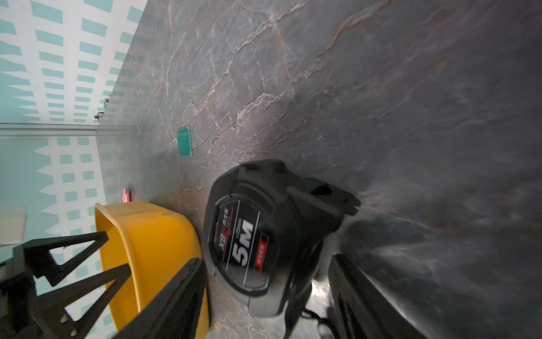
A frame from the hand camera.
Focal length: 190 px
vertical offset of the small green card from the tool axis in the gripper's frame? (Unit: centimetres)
1.4 up

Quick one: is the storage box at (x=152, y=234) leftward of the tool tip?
yep

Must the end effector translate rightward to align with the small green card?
nope

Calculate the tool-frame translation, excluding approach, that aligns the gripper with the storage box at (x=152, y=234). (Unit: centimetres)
11.0 left, 5.0 down

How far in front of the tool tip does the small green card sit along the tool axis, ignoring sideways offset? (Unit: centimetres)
13.7

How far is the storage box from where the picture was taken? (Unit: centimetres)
18.2

